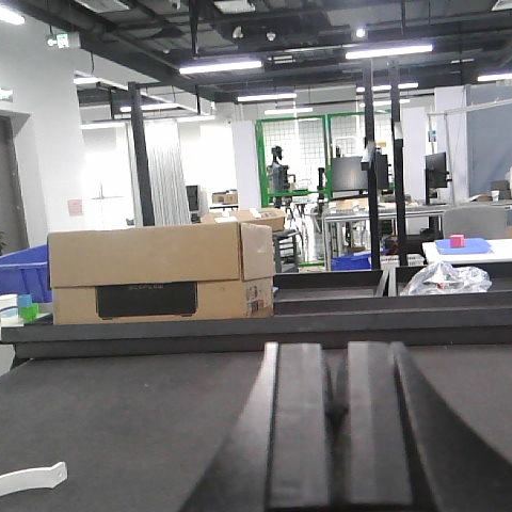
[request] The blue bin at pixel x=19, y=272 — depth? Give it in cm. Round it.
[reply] 186 centimeters.
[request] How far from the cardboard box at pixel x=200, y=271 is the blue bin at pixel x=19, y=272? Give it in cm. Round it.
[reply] 102 centimeters.
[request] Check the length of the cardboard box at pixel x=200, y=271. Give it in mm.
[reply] 519 millimeters.
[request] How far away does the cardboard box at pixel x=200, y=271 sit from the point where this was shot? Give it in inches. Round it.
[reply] 48 inches.
